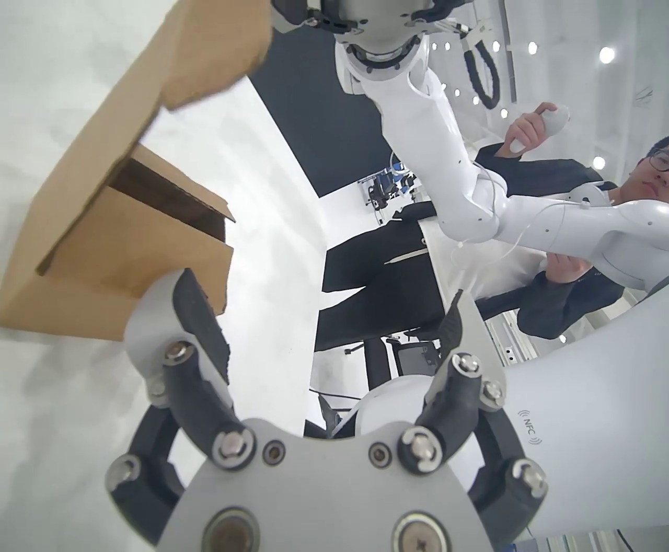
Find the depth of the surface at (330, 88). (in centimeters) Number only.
88.6

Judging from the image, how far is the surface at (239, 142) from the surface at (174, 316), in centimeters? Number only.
36.3

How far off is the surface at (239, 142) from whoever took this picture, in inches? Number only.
14.2

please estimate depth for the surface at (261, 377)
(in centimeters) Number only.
26.5

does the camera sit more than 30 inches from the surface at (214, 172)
no

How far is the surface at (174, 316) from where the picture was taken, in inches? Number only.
3.1

